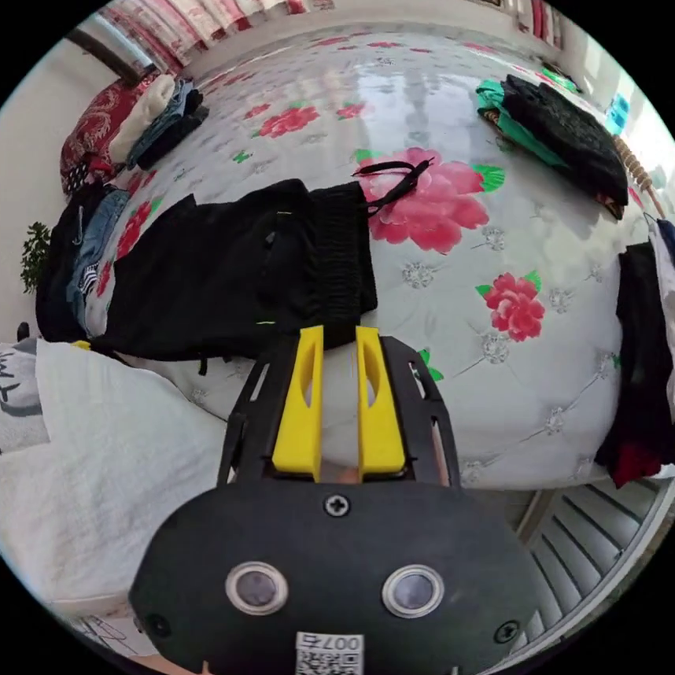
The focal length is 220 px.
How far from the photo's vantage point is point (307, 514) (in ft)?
0.138

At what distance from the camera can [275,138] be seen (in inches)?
12.33

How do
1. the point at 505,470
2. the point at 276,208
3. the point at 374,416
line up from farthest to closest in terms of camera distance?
1. the point at 276,208
2. the point at 505,470
3. the point at 374,416

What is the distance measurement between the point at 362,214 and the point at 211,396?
302mm

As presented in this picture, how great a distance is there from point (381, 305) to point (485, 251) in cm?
13.9

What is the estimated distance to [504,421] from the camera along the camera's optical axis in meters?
0.178

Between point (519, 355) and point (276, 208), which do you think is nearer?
point (519, 355)

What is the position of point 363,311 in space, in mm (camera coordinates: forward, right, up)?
(226, 27, 27)

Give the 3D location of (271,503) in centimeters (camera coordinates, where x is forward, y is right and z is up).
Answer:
(4.4, -1.6, -4.1)

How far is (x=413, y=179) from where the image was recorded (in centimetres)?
23.5

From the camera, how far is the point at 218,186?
322 mm

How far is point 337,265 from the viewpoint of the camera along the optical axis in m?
0.222

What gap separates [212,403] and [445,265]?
336 mm

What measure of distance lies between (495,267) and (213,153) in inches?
24.01

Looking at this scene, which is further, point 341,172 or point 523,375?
point 341,172

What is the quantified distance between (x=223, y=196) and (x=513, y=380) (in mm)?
499

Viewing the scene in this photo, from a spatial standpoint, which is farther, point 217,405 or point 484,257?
point 217,405

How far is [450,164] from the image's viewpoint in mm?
229

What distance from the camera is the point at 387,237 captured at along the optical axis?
0.772ft

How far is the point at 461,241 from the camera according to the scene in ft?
0.703

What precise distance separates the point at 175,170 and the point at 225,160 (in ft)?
0.766

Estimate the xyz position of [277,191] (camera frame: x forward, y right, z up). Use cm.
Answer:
(23.9, -7.5, 18.7)

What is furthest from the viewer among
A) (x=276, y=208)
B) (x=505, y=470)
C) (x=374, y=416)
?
(x=276, y=208)
